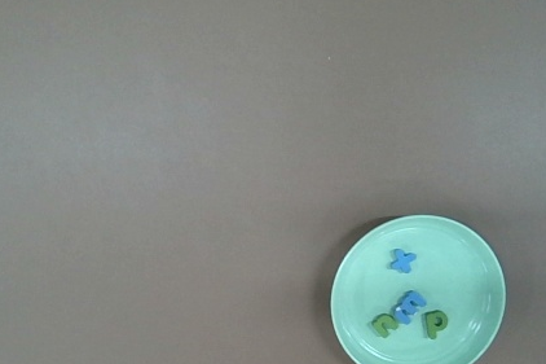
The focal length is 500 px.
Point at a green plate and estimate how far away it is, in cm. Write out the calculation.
Location: (456, 271)
Opposite edges: (331, 299), (505, 299)
Size in pixels = 505 - 331 = 174 px
Actual size ≈ 19.8 cm
Depth = focal length · actual size / size in pixels = 500 · 19.8 / 174 = 56.9 cm
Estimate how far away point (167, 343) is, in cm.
61.0
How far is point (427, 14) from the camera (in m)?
0.545
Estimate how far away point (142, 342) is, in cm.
61.0
